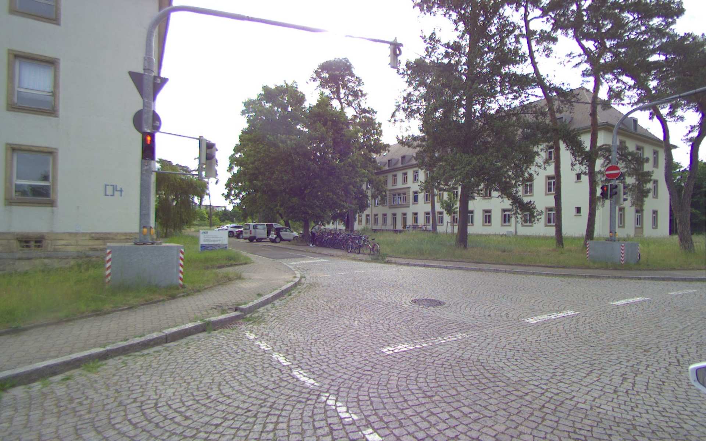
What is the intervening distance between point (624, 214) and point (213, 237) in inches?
1699

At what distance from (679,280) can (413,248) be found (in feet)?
34.1

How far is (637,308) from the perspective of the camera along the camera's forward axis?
6.84 m

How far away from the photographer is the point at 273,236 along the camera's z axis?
115 ft

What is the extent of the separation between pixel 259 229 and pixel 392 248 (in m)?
20.9

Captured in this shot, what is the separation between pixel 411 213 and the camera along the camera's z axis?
62.4m

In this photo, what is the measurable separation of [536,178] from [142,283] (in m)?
44.2

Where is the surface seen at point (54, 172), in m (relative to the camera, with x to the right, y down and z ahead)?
(-11.97, -1.93, 14.41)

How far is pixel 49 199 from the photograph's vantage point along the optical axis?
1433 centimetres

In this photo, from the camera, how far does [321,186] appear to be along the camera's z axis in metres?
32.4

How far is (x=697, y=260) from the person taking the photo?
15855 millimetres

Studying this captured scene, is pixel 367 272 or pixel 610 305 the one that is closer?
pixel 610 305

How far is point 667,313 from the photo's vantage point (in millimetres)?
6438

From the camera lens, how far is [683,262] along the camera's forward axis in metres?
15.3

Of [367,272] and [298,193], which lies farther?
[298,193]

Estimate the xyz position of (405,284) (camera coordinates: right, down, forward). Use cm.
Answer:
(125, 151, 918)

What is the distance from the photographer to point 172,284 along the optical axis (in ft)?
25.7

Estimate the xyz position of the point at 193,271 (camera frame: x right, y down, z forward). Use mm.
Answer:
(-4288, 1216, 9599)

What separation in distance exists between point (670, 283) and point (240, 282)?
460 inches

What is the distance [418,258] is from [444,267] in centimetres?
263

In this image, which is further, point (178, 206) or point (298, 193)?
point (178, 206)

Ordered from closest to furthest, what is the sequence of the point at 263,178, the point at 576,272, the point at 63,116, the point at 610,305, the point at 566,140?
the point at 610,305
the point at 576,272
the point at 63,116
the point at 566,140
the point at 263,178

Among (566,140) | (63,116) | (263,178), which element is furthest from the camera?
(263,178)
